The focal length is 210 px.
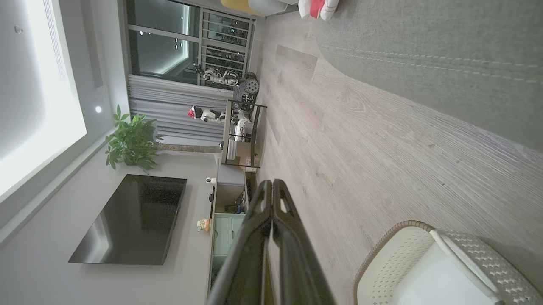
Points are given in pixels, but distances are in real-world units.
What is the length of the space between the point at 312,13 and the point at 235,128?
313.8 centimetres

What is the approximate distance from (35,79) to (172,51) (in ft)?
6.52

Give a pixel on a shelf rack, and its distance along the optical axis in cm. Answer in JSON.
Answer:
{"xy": [241, 126], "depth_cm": 329.0}

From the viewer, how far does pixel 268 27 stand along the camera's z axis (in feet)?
9.60

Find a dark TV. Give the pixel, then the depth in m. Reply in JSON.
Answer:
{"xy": [131, 220], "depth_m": 2.291}

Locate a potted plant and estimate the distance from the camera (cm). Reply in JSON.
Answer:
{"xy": [131, 144], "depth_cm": 333.9}

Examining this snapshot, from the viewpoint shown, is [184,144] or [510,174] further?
[184,144]

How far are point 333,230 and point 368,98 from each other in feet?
1.81

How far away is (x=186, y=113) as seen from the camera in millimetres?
3878

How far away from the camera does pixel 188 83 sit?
13.134 ft

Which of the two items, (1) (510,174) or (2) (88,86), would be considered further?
(2) (88,86)

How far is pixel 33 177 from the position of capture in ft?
7.77

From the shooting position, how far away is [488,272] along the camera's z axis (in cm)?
29.1

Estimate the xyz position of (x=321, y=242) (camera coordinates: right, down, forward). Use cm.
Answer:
(23.6, 42.2, 99.7)

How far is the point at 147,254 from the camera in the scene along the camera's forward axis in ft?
6.42

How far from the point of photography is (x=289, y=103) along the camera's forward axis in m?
1.70

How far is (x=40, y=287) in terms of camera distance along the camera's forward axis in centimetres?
165.8

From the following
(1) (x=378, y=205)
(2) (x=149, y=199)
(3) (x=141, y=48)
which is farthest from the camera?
(3) (x=141, y=48)

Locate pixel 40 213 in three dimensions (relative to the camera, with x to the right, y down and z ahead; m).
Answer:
(-2.537, 0.666, 2.233)

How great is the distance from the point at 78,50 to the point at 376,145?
4.13 meters
